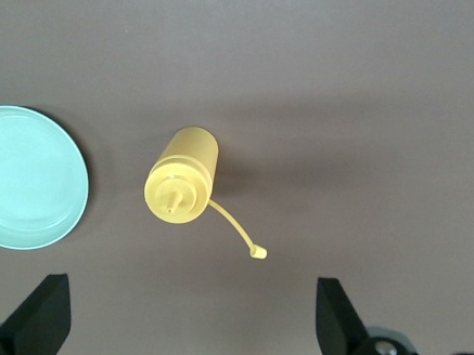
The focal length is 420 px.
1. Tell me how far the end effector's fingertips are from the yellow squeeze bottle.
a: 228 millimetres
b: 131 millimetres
a
